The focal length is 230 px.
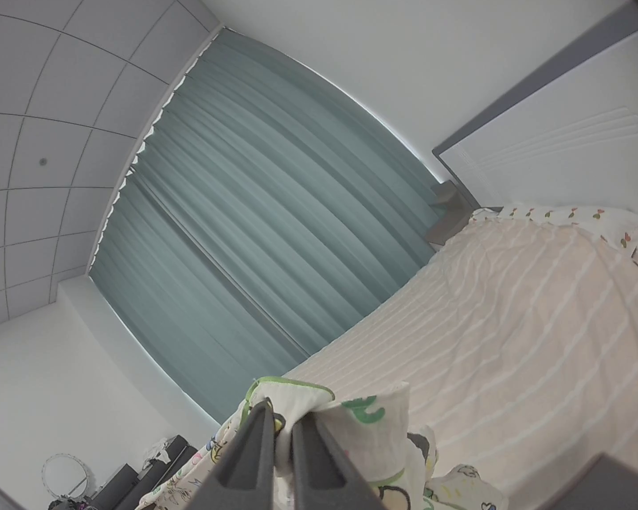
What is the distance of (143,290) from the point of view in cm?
204.3

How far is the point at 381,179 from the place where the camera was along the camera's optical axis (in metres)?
1.64

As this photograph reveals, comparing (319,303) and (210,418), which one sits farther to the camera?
(210,418)

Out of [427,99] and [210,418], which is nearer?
[427,99]

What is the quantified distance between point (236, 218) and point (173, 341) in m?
1.60

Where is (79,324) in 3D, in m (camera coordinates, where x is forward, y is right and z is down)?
(1.727, -2.824, 0.768)

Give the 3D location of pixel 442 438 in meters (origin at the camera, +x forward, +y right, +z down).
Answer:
(0.422, 0.317, 0.420)

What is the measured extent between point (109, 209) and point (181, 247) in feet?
3.81

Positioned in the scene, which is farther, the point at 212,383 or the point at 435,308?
the point at 212,383

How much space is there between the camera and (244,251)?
1.84 m

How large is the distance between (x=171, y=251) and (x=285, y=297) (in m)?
1.21

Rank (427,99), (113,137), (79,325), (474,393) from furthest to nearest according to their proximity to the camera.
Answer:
(79,325) > (113,137) > (427,99) > (474,393)

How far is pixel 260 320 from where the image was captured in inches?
74.97

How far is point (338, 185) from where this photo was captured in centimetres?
168.0

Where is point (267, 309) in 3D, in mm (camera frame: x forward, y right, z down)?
(1884, -432, 460)

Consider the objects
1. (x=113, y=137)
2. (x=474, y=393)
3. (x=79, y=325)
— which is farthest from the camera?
(x=79, y=325)

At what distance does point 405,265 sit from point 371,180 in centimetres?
66.4

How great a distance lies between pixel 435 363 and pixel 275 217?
1461mm

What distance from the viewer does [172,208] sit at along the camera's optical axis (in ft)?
6.05

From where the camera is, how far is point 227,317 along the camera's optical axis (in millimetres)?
1956

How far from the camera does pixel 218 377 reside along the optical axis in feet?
6.89

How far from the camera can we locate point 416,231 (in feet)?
5.48

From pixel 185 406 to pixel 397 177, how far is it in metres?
3.18
